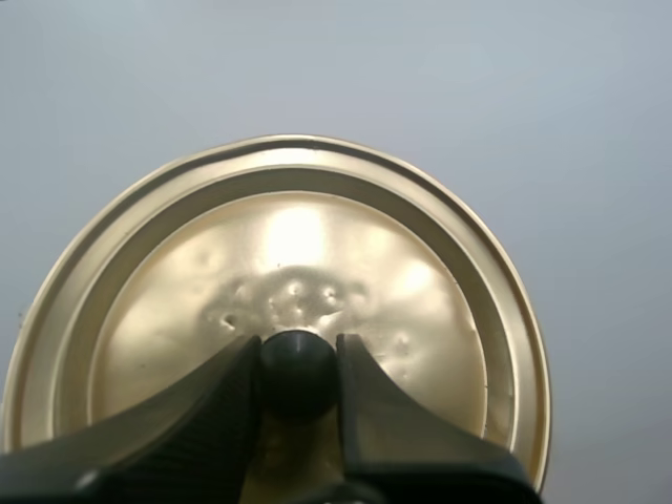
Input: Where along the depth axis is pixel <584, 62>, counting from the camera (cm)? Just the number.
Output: 32.9
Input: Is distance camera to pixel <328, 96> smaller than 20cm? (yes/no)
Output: No
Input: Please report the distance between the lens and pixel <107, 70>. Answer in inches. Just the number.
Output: 12.0
